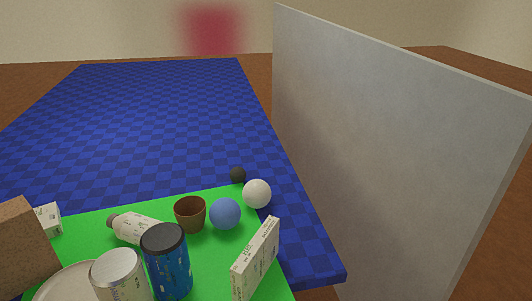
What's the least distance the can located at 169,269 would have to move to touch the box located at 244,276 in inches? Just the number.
3.0
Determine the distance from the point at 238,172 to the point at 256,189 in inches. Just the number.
4.3
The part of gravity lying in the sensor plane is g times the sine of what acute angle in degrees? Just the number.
59
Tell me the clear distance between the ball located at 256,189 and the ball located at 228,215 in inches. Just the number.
1.0
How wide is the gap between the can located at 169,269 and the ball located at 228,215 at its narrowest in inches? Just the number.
3.8
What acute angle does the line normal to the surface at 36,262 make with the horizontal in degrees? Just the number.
0
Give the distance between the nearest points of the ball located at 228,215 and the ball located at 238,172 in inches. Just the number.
4.0
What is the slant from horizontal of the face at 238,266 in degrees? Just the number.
0
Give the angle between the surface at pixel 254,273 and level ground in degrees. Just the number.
90
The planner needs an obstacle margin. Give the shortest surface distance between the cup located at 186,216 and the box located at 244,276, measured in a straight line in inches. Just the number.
5.4
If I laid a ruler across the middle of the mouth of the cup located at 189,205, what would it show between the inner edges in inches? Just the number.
2.5
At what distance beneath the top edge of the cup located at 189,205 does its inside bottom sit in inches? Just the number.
2.2
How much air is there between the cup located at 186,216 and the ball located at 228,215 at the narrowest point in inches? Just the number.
0.2
